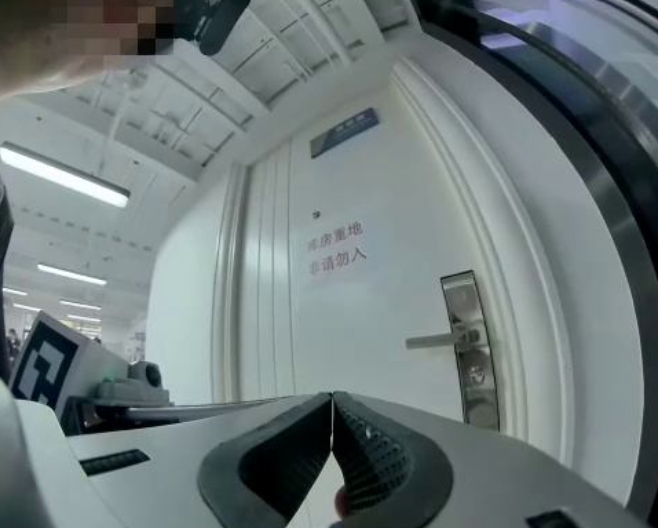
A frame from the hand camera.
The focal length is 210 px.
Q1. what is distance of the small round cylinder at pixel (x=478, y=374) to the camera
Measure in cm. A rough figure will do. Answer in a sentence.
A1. The distance from the camera to the small round cylinder at pixel (x=478, y=374) is 30 centimeters.

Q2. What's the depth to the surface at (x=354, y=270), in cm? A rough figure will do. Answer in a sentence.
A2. From the lens, the surface at (x=354, y=270) is about 53 centimeters away.

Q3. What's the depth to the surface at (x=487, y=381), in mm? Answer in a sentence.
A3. The distance from the camera to the surface at (x=487, y=381) is 285 millimeters.

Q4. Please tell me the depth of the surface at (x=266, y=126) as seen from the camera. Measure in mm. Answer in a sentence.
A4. The surface at (x=266, y=126) lies at roughly 1090 millimeters from the camera.

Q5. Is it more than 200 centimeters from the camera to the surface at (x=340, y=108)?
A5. No.

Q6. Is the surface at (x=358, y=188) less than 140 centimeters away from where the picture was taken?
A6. Yes.

